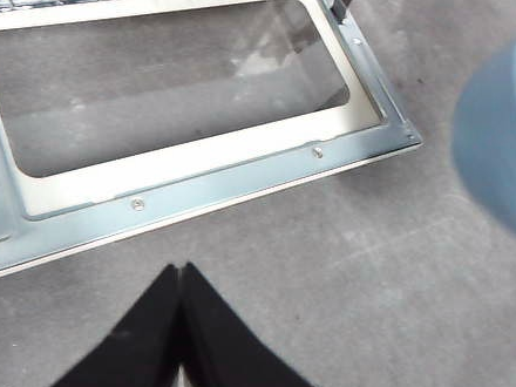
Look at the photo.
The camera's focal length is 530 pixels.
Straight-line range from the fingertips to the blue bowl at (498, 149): 22.8 cm.
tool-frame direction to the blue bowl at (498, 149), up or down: Down.
